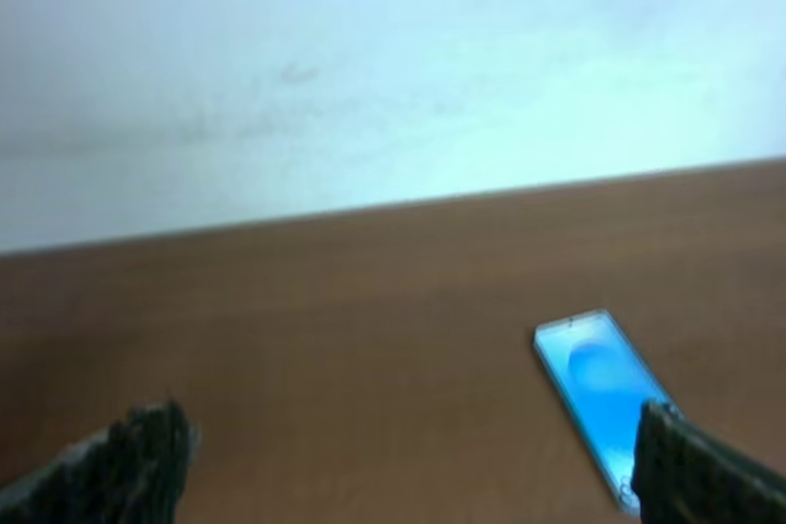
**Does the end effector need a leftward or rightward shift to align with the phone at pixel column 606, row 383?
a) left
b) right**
b)

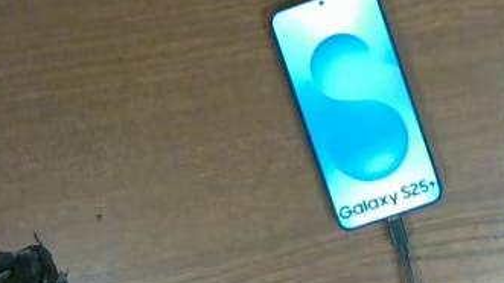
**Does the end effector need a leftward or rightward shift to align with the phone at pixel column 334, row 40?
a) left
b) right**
b)

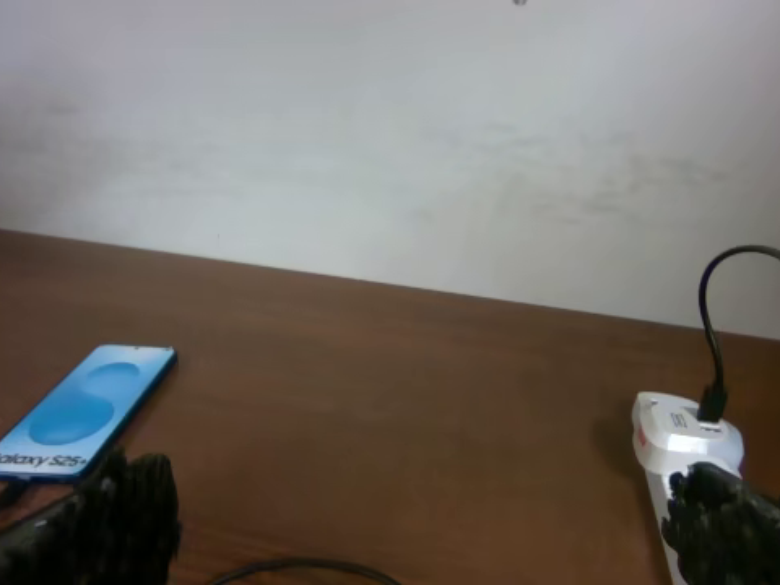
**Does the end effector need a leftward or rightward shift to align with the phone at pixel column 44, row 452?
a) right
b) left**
b)

